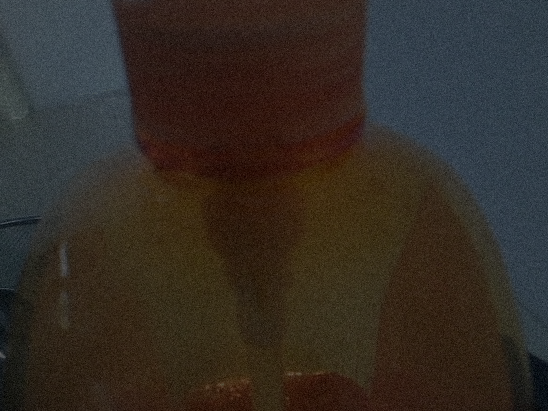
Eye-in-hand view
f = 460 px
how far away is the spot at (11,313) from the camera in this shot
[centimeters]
27.1 centimeters

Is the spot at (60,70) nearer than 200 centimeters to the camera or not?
yes

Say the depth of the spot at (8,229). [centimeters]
33.0 centimeters

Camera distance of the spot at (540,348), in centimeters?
27.9 centimeters

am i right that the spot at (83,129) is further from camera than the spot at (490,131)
yes

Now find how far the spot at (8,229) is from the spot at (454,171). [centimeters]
32.1 centimeters

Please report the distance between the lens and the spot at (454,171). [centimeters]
34.0 centimeters

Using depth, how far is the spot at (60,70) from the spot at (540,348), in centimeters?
78.3 centimeters

